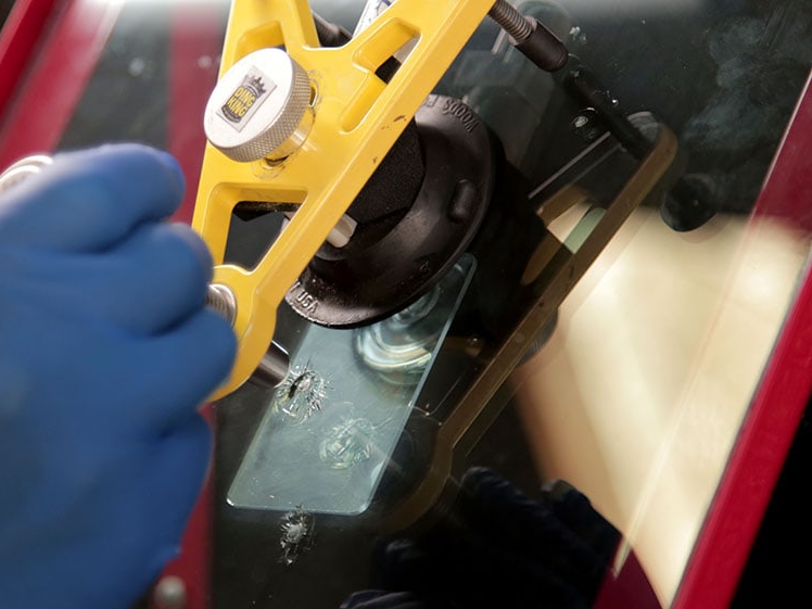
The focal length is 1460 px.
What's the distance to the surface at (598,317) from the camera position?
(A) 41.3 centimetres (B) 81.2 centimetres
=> A
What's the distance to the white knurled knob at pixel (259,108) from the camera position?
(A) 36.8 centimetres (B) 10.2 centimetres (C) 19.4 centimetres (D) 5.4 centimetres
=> A
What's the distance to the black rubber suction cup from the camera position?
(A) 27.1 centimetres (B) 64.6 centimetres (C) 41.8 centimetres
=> C
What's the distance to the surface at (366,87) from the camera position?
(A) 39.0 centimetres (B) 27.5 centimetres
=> A
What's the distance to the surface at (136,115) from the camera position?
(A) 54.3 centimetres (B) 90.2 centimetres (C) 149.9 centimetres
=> A
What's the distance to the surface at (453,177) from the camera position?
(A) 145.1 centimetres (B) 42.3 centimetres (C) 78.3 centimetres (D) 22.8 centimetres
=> B
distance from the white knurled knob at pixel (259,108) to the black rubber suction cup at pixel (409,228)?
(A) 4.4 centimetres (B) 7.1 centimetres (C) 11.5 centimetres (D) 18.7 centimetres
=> B
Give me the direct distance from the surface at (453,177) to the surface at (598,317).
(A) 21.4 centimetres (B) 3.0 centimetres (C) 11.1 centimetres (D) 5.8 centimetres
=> D
